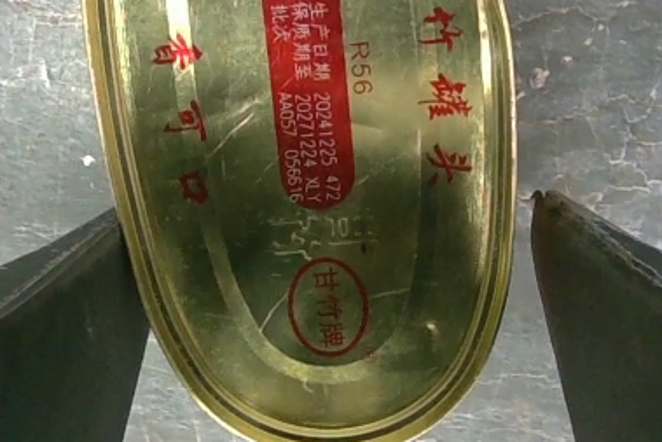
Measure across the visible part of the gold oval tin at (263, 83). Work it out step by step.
Physical size ≈ 7.3 cm
Opposite edges: (97, 97), (511, 63)
Size in the image = √((511 − 97)² + (97 − 63)²) = 415 px
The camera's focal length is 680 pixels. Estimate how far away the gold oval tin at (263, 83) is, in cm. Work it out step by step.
Distance from the camera = focal length × physical size / size in the image = 680 × 7.3 / 415 = 12.0 cm
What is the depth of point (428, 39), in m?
0.118
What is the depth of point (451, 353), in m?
0.127
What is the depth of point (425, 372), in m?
0.127
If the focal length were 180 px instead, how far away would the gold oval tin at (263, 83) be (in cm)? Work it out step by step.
Distance from the camera = focal length × physical size / size in the image = 180 × 7.3 / 415 = 3.2 cm
